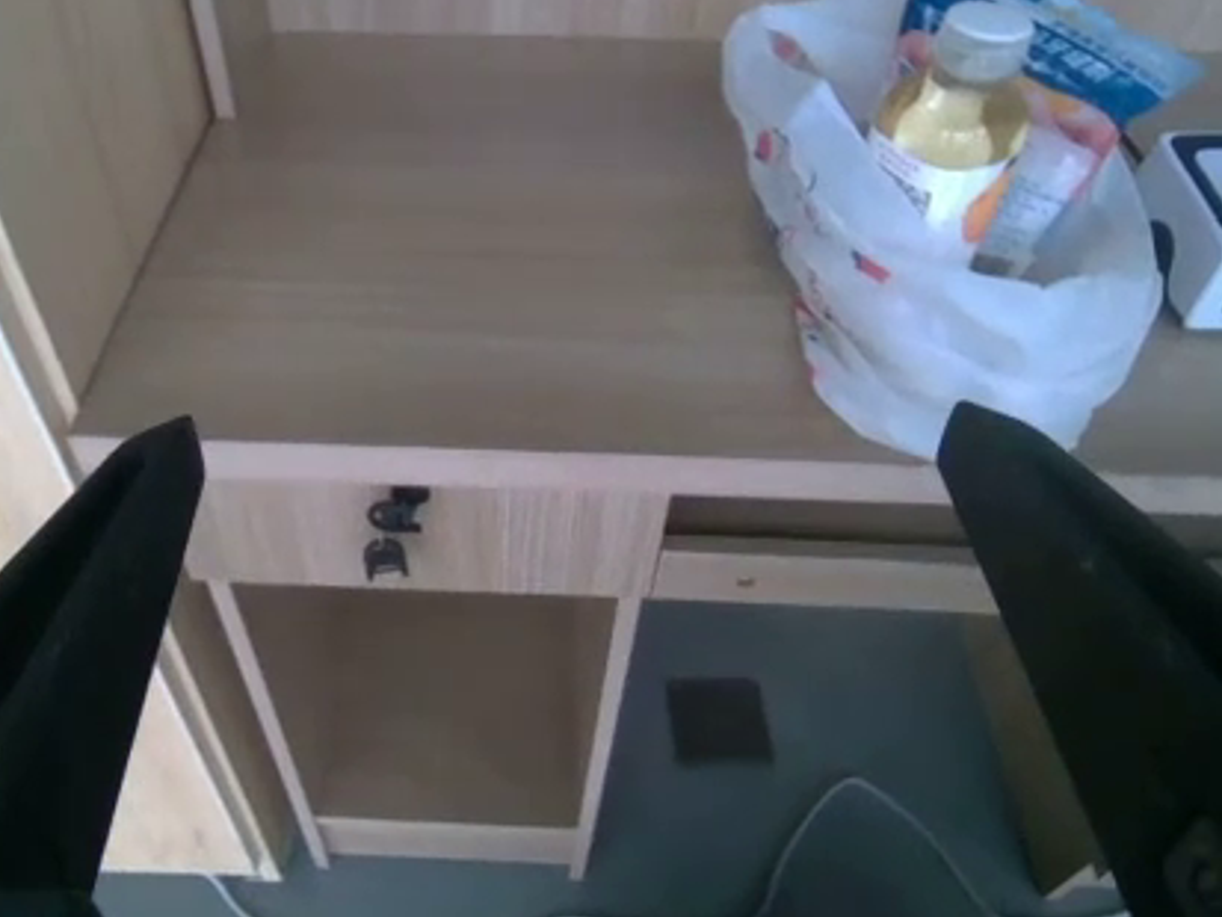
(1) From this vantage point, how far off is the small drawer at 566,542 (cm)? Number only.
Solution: 56.8
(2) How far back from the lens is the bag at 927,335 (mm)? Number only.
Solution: 460
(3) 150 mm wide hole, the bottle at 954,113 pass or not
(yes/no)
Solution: yes
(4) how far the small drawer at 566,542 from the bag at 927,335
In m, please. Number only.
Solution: 0.221
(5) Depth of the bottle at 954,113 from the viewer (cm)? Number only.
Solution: 45.1
